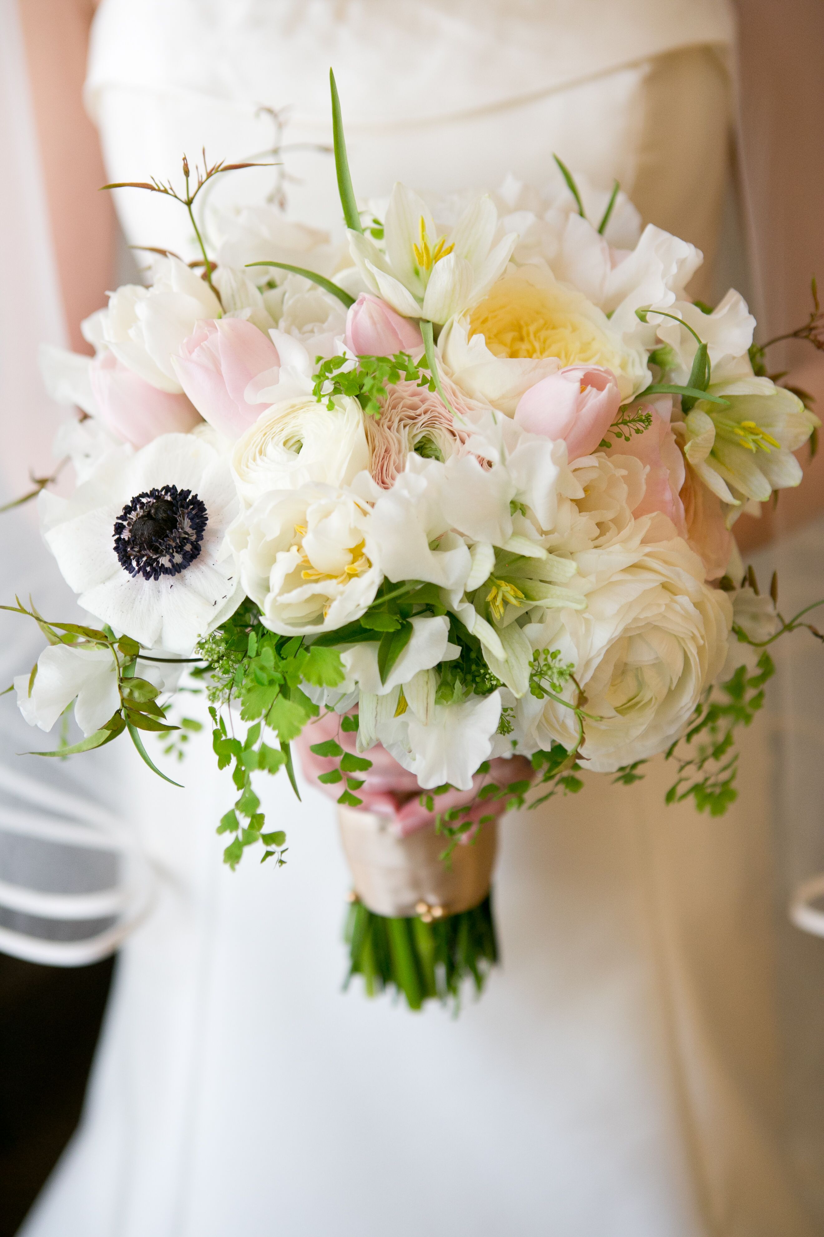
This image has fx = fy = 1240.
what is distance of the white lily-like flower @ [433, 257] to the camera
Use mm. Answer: 442 mm.
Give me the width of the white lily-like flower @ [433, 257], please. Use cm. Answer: 5.5 cm.
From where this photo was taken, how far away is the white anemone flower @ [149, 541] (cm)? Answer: 42.9 cm.
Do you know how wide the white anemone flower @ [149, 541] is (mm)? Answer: 70 mm.
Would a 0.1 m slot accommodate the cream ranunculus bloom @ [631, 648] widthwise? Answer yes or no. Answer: Yes.
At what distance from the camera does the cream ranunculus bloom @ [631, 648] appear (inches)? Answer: 17.1 in.
